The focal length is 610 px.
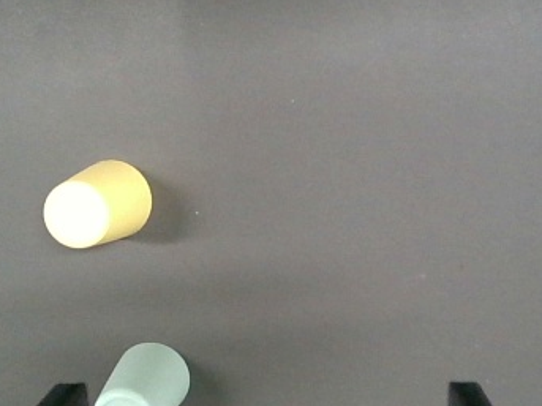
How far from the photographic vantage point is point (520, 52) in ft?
1.735

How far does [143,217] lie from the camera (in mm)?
584

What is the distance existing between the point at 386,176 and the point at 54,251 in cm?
33.2

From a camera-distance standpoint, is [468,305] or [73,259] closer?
[468,305]

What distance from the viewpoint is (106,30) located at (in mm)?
568

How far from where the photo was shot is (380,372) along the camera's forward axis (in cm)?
59.5

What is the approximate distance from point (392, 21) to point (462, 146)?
0.422 ft

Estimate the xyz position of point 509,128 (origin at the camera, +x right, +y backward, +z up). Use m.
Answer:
(0.215, -0.541, 0.067)

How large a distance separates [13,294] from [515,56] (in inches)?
21.01

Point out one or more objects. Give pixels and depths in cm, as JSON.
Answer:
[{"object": "green cup", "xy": [141, 395], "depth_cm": 53.4}]

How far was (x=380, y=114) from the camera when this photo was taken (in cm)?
55.2

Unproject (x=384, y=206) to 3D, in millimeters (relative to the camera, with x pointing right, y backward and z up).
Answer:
(106, -566, -3)

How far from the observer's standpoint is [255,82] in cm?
56.0

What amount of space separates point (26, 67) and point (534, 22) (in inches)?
18.44

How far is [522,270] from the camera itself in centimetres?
56.2

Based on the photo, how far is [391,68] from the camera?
0.544 meters

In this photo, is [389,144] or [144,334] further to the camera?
[144,334]
